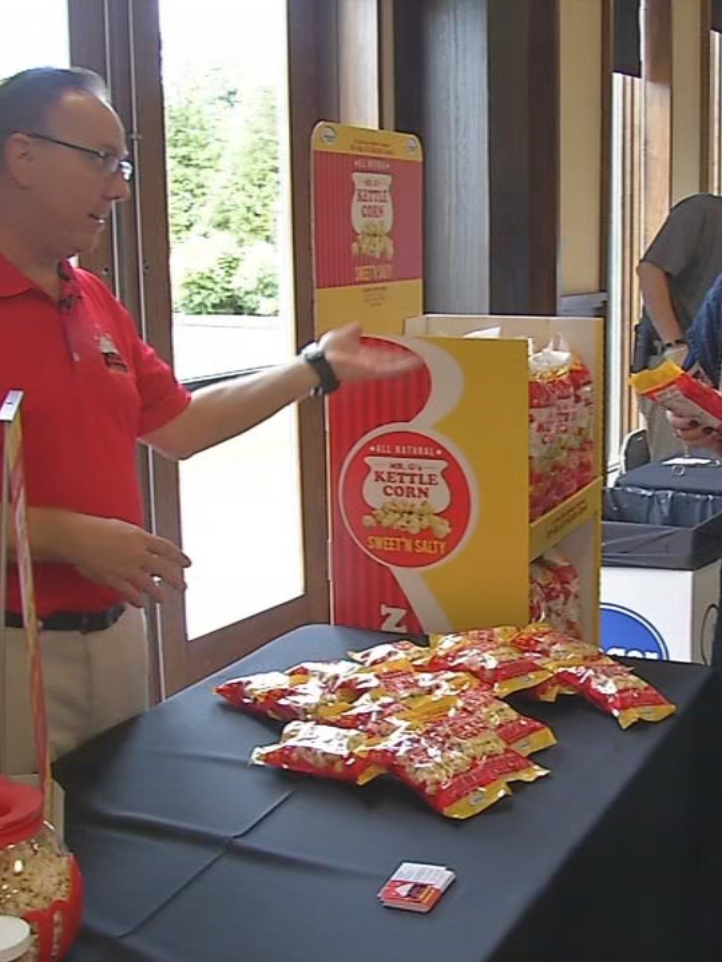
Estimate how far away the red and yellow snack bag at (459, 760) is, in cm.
139.9
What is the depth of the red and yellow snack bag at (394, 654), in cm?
173.5
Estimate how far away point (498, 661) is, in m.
1.70
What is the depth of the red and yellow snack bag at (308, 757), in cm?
143.5
